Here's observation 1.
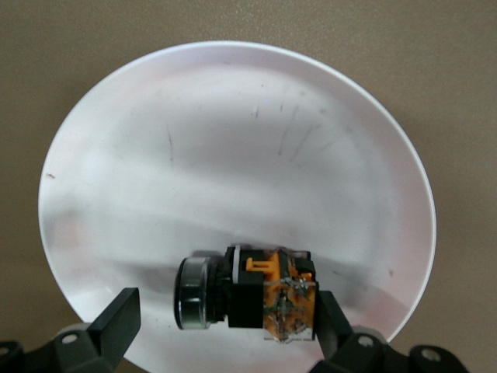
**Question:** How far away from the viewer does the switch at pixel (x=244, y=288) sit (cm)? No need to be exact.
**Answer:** 13

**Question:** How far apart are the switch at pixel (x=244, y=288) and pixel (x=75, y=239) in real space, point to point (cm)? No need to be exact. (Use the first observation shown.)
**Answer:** 9

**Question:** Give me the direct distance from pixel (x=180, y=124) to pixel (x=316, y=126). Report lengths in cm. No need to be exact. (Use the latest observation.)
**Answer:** 6

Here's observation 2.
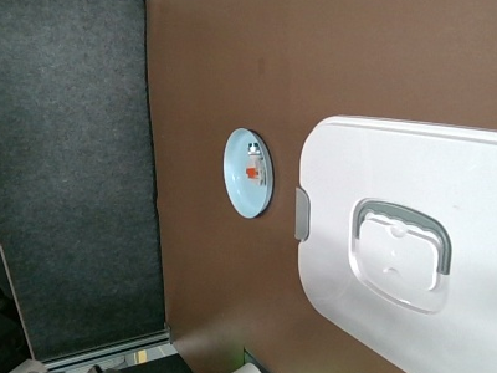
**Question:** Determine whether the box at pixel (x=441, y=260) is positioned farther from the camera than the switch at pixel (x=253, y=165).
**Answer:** No.

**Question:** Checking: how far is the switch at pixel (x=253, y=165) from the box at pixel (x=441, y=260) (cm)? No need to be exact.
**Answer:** 58

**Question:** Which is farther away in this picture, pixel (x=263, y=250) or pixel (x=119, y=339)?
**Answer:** pixel (x=119, y=339)

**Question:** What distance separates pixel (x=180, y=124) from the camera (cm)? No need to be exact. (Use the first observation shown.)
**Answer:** 14

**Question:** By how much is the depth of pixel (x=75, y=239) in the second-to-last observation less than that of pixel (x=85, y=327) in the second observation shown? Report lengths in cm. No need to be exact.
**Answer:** 145

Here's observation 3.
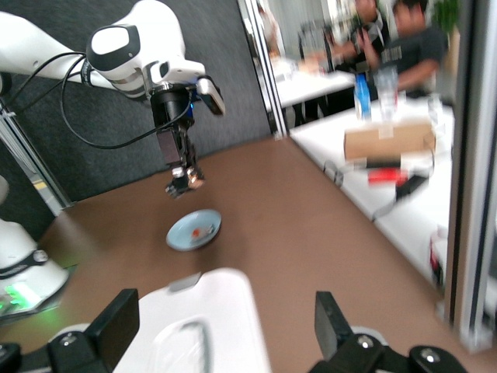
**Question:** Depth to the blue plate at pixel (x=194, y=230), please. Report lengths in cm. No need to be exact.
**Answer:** 97

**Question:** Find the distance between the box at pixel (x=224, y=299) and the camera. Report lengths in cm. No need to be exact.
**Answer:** 51

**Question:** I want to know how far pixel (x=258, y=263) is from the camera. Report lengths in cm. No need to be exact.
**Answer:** 79

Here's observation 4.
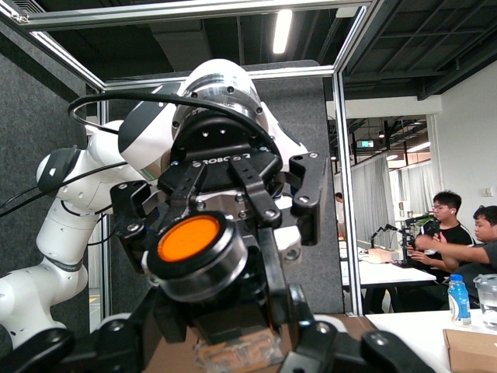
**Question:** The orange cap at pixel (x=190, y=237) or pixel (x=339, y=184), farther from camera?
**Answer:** pixel (x=339, y=184)

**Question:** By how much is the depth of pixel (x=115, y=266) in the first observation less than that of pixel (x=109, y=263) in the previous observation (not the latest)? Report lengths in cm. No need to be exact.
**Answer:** 82

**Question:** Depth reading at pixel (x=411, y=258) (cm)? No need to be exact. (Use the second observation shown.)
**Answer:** 43

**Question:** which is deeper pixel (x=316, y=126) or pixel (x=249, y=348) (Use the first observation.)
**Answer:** pixel (x=249, y=348)

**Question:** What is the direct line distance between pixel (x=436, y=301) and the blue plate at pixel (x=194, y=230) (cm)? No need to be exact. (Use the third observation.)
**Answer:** 67

